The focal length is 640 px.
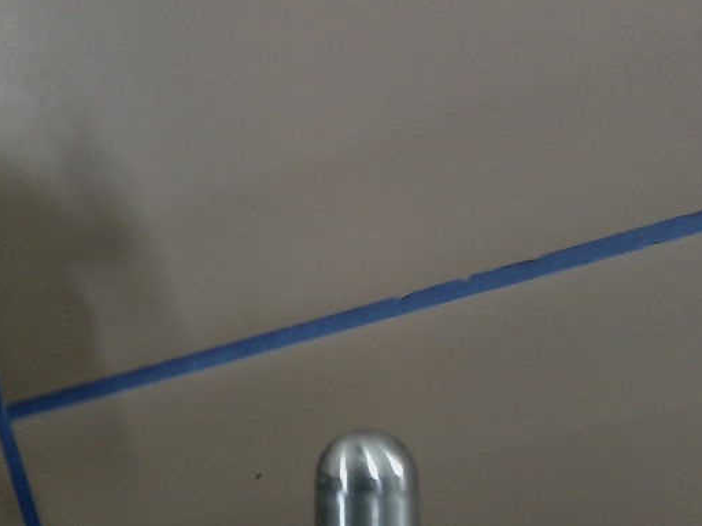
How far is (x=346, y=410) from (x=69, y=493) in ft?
0.537

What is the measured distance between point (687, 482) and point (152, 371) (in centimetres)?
26.8

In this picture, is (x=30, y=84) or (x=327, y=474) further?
(x=30, y=84)

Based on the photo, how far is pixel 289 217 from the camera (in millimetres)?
323

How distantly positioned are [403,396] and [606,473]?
3.99 inches

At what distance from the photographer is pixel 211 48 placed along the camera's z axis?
12.87 inches

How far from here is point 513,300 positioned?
309mm

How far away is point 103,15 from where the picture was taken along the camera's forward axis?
335mm

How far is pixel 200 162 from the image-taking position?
1.082 feet

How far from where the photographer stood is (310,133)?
321 millimetres

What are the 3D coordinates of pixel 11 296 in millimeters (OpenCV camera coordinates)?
(-188, 19, 346)

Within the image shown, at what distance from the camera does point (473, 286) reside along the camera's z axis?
311 mm

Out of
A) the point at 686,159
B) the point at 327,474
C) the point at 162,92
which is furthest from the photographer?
the point at 162,92

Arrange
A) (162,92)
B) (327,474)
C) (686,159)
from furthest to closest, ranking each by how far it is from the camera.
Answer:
(162,92) → (686,159) → (327,474)

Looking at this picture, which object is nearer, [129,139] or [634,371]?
[634,371]

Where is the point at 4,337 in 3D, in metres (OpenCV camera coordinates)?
(-0.193, 0.042, 0.347)

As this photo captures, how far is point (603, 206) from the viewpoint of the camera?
30.3 centimetres

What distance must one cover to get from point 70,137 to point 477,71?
0.702 ft

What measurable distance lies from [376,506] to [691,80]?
25.6cm

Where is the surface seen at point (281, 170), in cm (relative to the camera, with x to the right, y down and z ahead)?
(-3.5, -4.7, 32.4)

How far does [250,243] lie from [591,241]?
16.6 centimetres

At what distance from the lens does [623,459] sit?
303 millimetres

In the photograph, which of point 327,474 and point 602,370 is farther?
point 602,370
